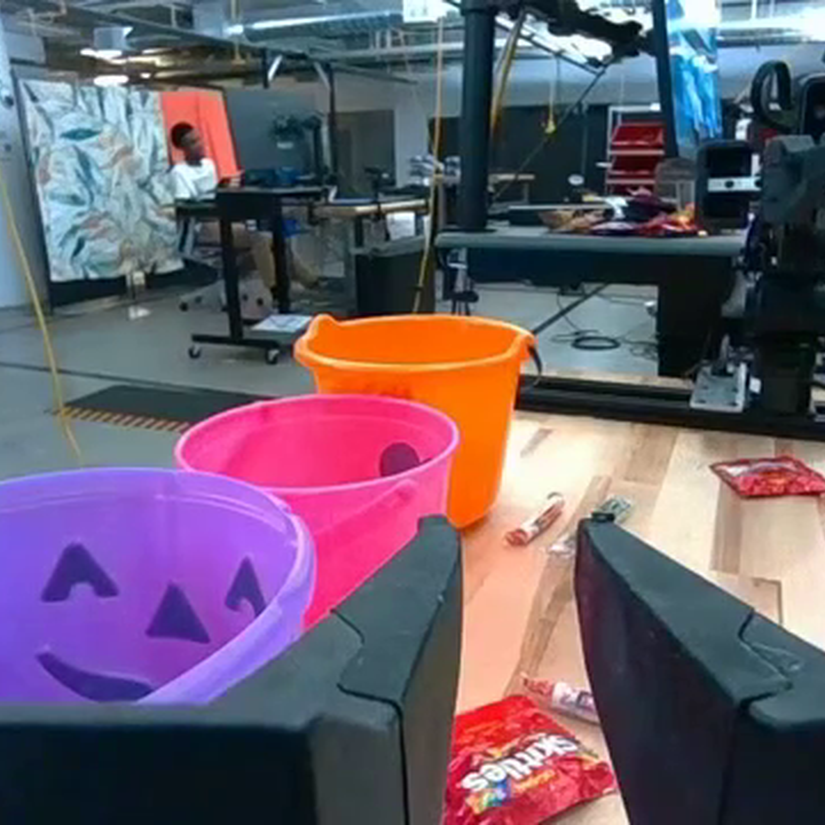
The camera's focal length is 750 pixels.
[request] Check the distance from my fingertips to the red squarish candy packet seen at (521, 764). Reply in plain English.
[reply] Straight-line range from the fingertips to the red squarish candy packet seen at (521, 764): 23.4 cm.
